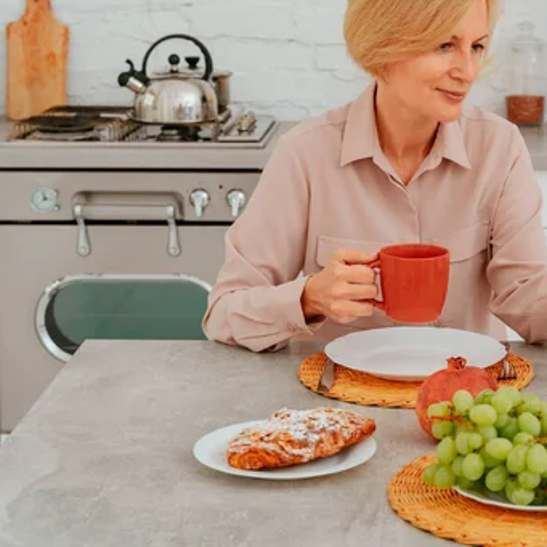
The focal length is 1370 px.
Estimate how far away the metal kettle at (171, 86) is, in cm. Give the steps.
Edge pixels: (117, 81), (213, 81)
True size parallel to the image plane ≈ 23.4 cm
Size in pixels = 213 - 117 = 96 px
Depth = focal length * true size / size in pixels = 1370 * 23.4 / 96 = 333.9 cm
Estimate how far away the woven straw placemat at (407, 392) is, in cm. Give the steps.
Edge pixels: (298, 379), (533, 379)
True size parallel to the image plane ≈ 31.4 cm
Size in pixels = 533 - 298 = 235 px
Depth = focal length * true size / size in pixels = 1370 * 31.4 / 235 = 183.1 cm
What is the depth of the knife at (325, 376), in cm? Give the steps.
Edge pixels: (333, 362), (321, 394)
True size parallel to the image plane ≈ 4.6 cm
Size in pixels = sqrt((333 - 321)^2 + (394 - 362)^2) = 34 px
Depth = focal length * true size / size in pixels = 1370 * 4.6 / 34 = 185.4 cm
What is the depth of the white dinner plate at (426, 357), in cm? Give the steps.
Edge pixels: (324, 352), (507, 352)
True size parallel to the image plane ≈ 26.1 cm
Size in pixels = 507 - 324 = 183 px
Depth = focal length * true size / size in pixels = 1370 * 26.1 / 183 = 195.4 cm
